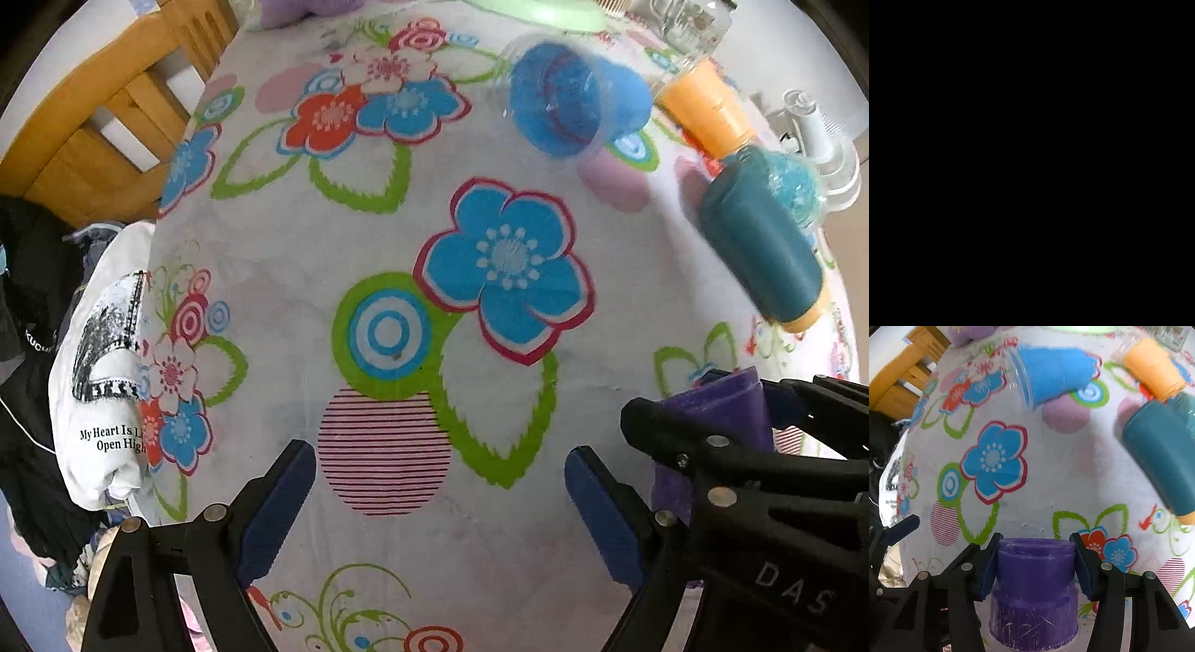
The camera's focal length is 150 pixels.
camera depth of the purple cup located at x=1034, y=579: 0.07 m
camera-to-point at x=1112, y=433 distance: 0.14 m
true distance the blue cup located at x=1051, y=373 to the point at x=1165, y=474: 0.13 m
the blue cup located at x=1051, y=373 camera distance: 0.11 m
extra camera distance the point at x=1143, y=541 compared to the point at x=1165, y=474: 0.03 m
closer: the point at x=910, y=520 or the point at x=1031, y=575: The point at x=1031, y=575
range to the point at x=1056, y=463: 0.15 m
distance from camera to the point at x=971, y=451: 0.17 m
